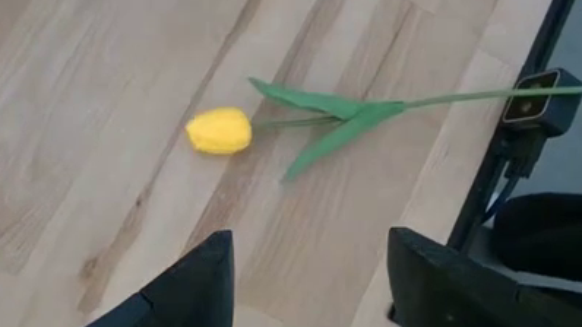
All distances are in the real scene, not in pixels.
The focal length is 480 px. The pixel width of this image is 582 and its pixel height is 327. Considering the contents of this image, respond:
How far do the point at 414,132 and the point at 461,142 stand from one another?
0.043 metres

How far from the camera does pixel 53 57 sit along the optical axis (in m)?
0.338

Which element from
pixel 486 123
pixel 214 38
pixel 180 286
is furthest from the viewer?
pixel 486 123

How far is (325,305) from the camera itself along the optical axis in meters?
0.366

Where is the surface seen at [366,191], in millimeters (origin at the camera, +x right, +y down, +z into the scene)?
(59, 23, 382)

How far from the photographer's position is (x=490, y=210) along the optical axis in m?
0.406

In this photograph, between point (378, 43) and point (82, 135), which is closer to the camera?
point (82, 135)

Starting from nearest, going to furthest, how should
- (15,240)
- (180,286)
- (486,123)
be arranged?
(180,286), (15,240), (486,123)

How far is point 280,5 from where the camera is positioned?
380 millimetres

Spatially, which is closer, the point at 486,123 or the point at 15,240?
the point at 15,240

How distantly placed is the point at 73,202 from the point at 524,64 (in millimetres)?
390

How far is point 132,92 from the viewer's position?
1.141 feet

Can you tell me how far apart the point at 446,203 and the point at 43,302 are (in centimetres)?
31.7

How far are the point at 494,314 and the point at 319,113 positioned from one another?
0.318 metres

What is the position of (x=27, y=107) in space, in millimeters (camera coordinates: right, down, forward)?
(-191, -41, 331)

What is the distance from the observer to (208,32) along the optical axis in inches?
14.36

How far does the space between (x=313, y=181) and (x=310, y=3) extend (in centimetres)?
14.5

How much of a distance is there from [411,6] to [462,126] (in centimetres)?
11.0

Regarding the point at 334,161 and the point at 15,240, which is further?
the point at 334,161

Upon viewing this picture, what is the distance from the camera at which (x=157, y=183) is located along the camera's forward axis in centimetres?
34.6

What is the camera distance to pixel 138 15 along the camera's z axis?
0.354 meters

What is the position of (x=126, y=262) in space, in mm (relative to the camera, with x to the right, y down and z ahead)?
(-119, 72, 336)

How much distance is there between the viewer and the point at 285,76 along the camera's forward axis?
37.6cm
